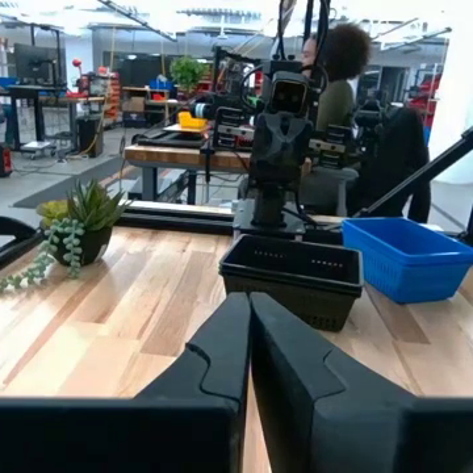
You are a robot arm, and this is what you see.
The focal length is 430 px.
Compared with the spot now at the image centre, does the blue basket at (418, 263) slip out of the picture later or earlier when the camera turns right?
later
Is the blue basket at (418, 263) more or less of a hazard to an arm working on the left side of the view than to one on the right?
less
